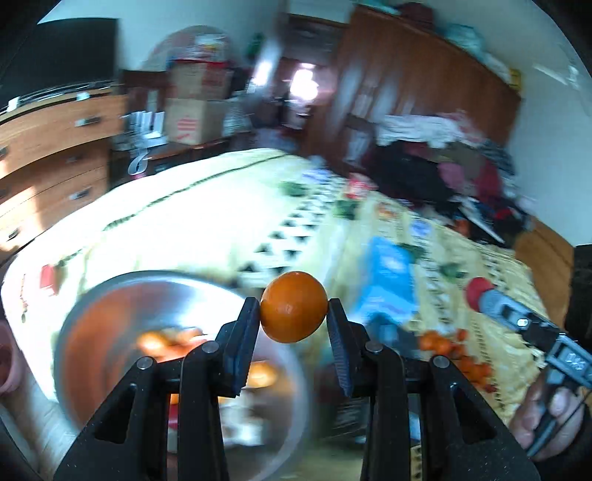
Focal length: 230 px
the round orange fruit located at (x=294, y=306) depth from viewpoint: 4.6 inches.
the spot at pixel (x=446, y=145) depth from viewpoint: 50.8 inches.
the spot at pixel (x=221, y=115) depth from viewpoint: 60.4 inches.
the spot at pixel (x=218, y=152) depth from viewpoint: 67.8 inches.
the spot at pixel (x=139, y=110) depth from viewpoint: 41.2 inches.
